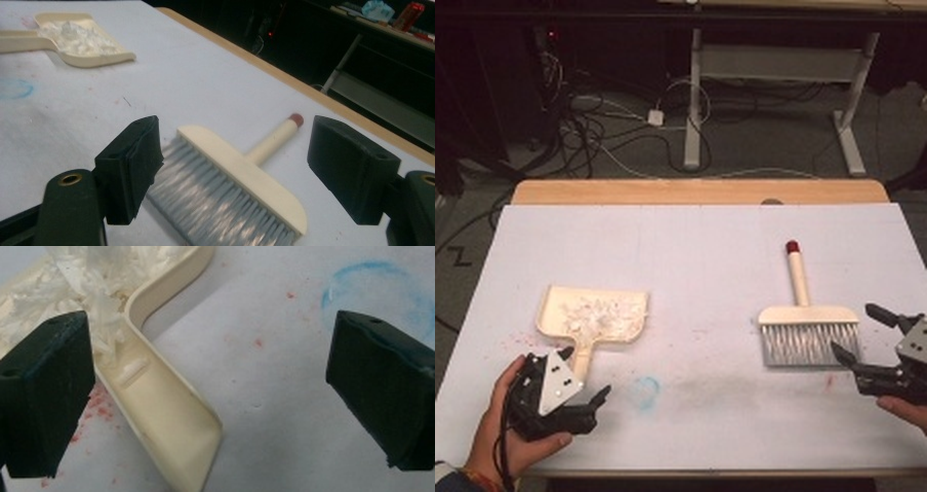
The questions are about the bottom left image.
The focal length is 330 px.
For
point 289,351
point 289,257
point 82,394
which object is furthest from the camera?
point 289,257

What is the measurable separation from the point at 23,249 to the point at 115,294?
12.4cm

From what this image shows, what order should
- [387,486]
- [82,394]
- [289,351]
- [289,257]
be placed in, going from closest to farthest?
[82,394] → [387,486] → [289,351] → [289,257]

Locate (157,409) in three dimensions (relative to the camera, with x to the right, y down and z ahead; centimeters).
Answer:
(-2.6, 1.8, 14.4)

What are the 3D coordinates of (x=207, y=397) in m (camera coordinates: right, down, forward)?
(-0.005, 0.012, 0.143)

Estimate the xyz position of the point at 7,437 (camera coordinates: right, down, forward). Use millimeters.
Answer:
(-46, 15, 70)

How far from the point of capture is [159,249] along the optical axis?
6.36 inches

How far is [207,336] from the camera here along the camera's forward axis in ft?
0.520

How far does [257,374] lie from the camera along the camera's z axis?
144 millimetres

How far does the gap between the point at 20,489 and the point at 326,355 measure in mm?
141

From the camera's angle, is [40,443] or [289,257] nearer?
[40,443]

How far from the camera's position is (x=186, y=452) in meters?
0.133

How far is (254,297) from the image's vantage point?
164 millimetres

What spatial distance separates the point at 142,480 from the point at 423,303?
0.137 meters

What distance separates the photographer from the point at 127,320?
146 mm

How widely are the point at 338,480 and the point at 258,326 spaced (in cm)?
7.2

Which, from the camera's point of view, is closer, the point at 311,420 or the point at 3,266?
the point at 311,420

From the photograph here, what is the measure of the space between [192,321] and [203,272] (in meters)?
0.033

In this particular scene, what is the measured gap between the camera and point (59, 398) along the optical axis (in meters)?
0.080

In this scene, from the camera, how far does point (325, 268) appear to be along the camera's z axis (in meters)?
0.164

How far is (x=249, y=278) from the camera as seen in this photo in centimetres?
17.0

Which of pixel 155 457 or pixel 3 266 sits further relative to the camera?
pixel 3 266

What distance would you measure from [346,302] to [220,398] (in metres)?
0.072
